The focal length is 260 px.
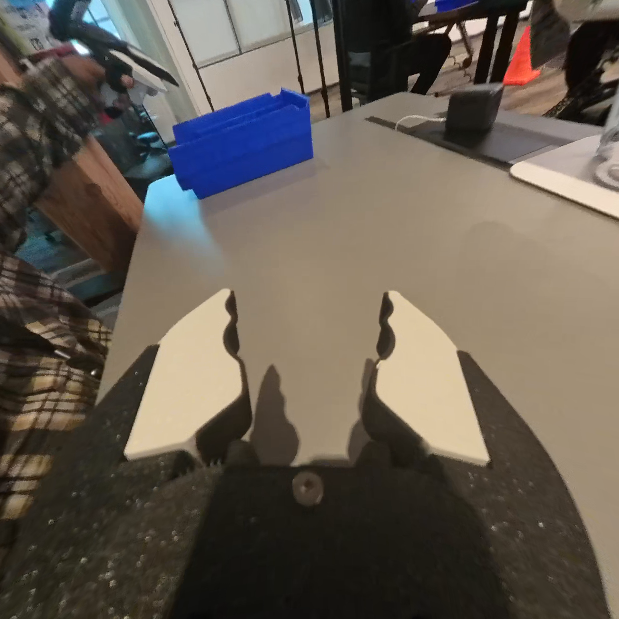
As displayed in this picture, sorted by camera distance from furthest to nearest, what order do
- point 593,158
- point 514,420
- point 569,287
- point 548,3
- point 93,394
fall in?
1. point 548,3
2. point 593,158
3. point 93,394
4. point 569,287
5. point 514,420

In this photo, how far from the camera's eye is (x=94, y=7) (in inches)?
117.87

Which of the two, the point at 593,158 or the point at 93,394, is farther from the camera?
the point at 593,158

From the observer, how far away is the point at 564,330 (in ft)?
0.68

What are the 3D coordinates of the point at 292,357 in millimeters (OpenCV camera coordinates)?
(-16, 46, 248)

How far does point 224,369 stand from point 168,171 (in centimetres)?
259.2

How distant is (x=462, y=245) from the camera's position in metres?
0.29

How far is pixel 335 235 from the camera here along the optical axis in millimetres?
361

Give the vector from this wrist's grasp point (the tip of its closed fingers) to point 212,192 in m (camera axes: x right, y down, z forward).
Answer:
(-0.205, -0.237, 0.404)

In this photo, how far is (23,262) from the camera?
34.6cm

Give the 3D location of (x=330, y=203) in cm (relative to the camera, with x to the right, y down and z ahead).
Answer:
(3.4, -17.2, 42.1)

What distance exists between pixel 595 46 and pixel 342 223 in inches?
104.23

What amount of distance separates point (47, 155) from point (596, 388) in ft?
2.39

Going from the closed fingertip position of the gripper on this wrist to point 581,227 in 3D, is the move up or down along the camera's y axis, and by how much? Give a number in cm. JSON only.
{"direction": "up", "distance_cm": 7.8}

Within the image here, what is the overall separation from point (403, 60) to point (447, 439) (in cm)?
270.7

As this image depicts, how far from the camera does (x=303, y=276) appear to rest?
1.049 ft

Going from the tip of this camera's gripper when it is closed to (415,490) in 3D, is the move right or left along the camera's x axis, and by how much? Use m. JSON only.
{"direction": "right", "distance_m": 0.020}

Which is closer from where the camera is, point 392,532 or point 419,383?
point 392,532

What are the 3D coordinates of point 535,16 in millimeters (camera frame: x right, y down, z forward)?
(1611, -2090, 1853)

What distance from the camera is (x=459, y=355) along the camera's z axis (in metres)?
0.09

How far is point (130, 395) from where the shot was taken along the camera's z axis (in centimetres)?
7.1

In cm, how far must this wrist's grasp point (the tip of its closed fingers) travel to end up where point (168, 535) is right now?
11.3

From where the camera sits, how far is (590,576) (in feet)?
0.14

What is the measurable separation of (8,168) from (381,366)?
57.8 centimetres

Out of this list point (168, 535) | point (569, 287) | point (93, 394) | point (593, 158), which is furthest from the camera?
point (593, 158)

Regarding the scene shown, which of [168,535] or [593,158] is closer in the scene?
[168,535]

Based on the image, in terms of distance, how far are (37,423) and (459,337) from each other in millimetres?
402
